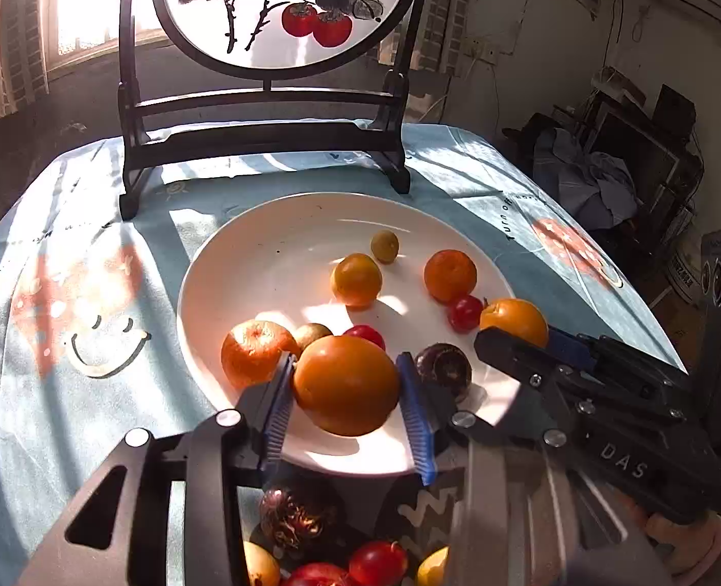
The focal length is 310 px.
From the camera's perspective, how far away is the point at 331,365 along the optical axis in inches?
3.99

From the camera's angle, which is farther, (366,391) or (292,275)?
(292,275)

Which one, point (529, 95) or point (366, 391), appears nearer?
point (366, 391)

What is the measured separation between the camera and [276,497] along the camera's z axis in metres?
0.13

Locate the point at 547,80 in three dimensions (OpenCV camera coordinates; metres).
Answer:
(0.844, -0.918, 0.963)

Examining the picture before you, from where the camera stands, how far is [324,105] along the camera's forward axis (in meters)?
0.87

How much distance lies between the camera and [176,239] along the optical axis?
0.25 meters

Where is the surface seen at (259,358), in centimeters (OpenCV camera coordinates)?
(-5.3, 3.5, 15.8)

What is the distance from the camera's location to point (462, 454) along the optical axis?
7.2 centimetres

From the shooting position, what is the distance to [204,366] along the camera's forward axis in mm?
161

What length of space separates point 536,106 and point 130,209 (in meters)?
1.49

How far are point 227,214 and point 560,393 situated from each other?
0.30 metres

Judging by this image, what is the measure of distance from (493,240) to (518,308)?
22.0 centimetres

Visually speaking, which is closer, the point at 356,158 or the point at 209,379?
the point at 209,379

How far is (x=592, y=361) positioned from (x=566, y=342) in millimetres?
19

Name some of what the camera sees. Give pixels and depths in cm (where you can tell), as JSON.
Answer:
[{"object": "tablecloth", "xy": [64, 288]}, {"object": "dark round fruit", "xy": [444, 366], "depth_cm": 19.0}, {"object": "dark patterned dish", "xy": [426, 517], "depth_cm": 15.0}, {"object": "round painted screen", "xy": [263, 134], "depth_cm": 34.3}, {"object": "white plate", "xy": [253, 261], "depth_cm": 25.2}, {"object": "large orange fruit", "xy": [345, 384], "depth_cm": 9.9}]

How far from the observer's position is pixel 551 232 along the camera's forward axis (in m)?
0.38

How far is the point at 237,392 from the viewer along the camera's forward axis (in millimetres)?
163
